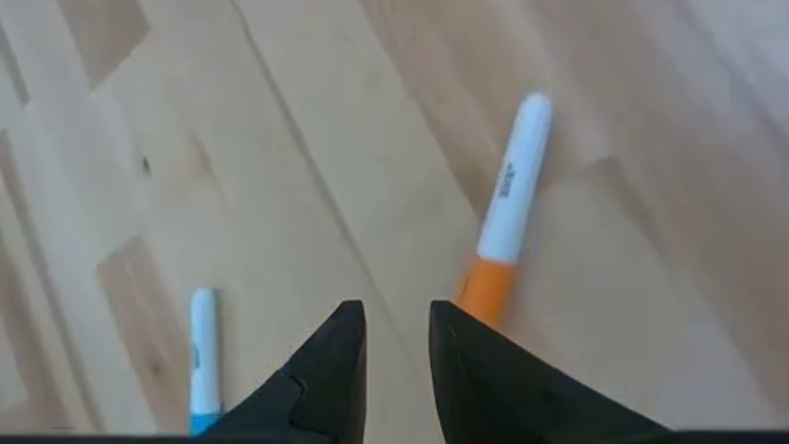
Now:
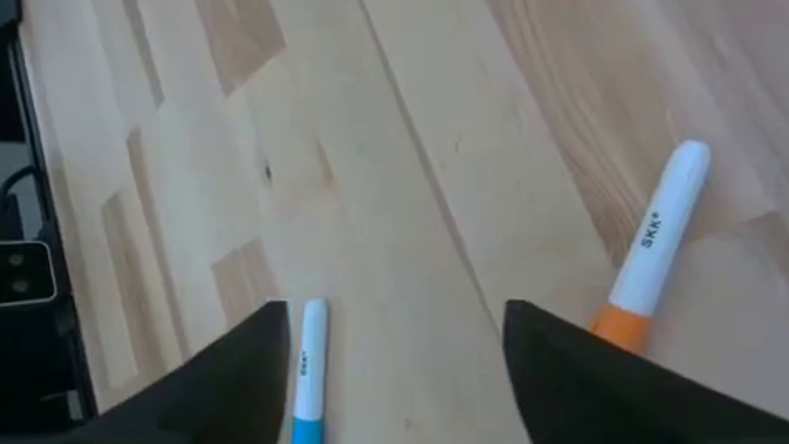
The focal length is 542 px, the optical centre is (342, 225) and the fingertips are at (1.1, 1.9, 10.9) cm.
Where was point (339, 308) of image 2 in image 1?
[229, 295]
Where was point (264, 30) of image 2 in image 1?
[130, 18]
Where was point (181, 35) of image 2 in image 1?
[42, 28]
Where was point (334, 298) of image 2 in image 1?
[223, 286]
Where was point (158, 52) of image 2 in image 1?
[19, 48]
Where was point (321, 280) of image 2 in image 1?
[208, 268]
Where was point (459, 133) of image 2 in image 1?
[328, 104]
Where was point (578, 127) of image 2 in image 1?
[436, 89]
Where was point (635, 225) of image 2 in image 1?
[493, 177]
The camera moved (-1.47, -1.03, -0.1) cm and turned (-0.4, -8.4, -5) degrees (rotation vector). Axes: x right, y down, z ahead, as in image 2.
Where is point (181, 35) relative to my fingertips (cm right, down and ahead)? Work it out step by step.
Same point in image 1: (42, 28)
Lens distortion: small, but the point shifts too little to triangulate reliably
Depth by eye: about 29.3 cm
Right of the camera = (x - centre x) * depth / focal length = (181 - 342) * 29.3 / 542 = -8.7 cm
Down from the camera = (y - centre y) * depth / focal length = (35 - 225) * 29.3 / 542 = -10.3 cm
Offset = (right, down, depth) - fingertips = (-8.7, -10.3, 29.3) - (1.1, 1.9, 10.9) = (-9.8, -12.2, 18.4) cm
Between the fingers? no
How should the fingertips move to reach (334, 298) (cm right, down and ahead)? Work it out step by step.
Same point in image 1: (223, 286)
Lens distortion: small
Without the rotation = (223, 286) rotated by (0.4, 8.4, 5) degrees = (300, 274)
Parallax in x = 300 - 334 = -34 px
Pixels from centre = 300 - 342 = -42 px
Depth = (focal length * move right - pixels from centre * move ahead) / parallax = (542 * (-1.47) - (-42) * (-0.1)) / (-34) = (-796.74 - 4.2) / (-34) = -800.94 / (-34) = 23.6 cm
Right of the camera = (x - centre x) * depth / focal length = (334 - 342) * 23.6 / 542 = -0.3 cm
Down from the camera = (y - centre y) * depth / focal length = (298 - 225) * 23.6 / 542 = 3.2 cm
Offset = (right, down, depth) - fingertips = (-0.3, 3.2, 23.6) - (1.1, 1.9, 10.9) = (-1.4, 1.3, 12.7) cm
Between the fingers? no
